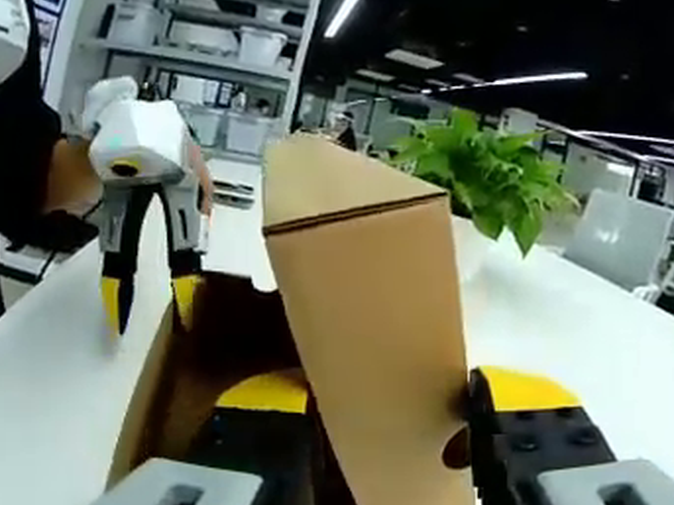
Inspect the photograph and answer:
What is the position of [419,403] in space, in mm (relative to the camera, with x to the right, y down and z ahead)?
(20, 40, 101)

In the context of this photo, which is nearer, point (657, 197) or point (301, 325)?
point (301, 325)

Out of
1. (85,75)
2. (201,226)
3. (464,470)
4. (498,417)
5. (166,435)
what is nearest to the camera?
(498,417)

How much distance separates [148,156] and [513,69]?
17.518ft

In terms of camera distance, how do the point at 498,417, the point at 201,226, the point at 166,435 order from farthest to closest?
the point at 201,226
the point at 166,435
the point at 498,417

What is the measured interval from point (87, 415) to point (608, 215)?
1876 mm

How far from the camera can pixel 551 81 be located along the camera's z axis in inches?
172.62

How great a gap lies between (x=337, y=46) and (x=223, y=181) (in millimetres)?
4076

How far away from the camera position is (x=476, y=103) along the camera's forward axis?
4889 millimetres

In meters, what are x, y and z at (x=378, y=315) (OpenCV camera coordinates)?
(0.009, 0.014, 0.091)

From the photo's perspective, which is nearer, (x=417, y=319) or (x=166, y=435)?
(x=417, y=319)

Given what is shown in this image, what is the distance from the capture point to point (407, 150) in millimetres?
794

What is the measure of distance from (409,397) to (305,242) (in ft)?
0.160

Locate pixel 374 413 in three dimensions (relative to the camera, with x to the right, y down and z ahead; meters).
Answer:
(0.009, 0.042, 0.100)

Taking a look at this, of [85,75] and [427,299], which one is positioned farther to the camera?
[85,75]

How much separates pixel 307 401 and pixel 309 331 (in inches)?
0.85

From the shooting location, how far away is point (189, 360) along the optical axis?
1.211ft

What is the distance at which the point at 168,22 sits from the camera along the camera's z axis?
3186 mm

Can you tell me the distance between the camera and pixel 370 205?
8.4cm

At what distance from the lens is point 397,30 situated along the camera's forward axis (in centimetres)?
439.9

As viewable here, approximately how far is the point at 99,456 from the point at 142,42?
2690mm

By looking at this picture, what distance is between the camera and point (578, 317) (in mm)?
686

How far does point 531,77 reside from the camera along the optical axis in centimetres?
448.7
